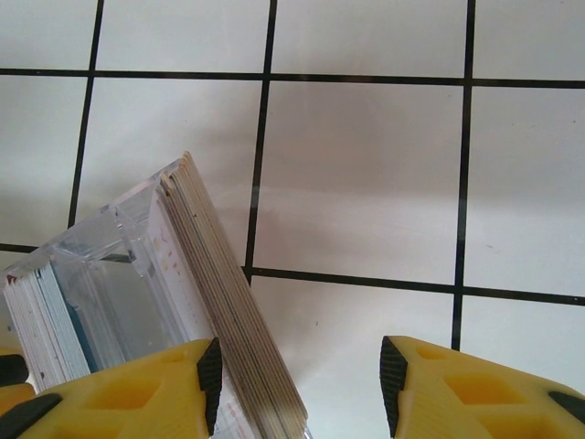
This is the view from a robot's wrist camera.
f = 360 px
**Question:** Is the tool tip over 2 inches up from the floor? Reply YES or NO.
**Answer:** YES

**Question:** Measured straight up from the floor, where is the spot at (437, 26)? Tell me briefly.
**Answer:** The spot at (437, 26) is 0.0 inches above the floor.

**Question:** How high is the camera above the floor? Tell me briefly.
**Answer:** The lens's height over the floor is 7.0 inches.

